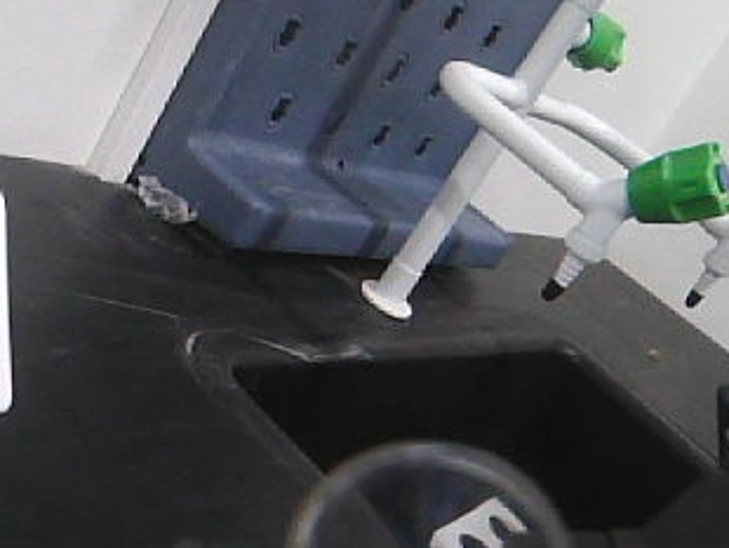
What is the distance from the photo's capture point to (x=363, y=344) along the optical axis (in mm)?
794

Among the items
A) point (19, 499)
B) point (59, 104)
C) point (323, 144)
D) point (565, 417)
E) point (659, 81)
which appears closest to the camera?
point (19, 499)

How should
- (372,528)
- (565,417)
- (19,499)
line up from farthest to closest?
(565,417), (19,499), (372,528)

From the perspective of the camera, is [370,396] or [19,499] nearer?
[19,499]

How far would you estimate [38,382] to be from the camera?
0.544m

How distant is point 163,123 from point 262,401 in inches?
9.32

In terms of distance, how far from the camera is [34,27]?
702 millimetres

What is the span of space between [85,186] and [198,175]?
2.89 inches

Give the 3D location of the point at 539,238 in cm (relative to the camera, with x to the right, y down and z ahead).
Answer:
(20.8, -4.2, 136.5)

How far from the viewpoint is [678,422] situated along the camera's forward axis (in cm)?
104.1

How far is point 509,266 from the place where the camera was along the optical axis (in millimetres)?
1179

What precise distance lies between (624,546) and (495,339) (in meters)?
0.854

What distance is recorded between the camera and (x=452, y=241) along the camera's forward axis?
99.0cm

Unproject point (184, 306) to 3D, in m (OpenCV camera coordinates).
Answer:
(-0.108, 0.020, 0.695)

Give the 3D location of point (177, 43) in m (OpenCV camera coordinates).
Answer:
(-0.123, -0.151, 0.773)

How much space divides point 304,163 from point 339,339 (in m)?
0.181

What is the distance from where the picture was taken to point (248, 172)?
31.88 inches

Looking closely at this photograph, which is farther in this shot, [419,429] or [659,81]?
[659,81]

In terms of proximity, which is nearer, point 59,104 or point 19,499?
point 19,499

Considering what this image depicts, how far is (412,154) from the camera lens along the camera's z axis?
1.021m

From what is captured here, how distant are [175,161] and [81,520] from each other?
14.45 inches

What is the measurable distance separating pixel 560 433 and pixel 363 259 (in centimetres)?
25.9

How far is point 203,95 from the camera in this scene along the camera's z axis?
790 mm
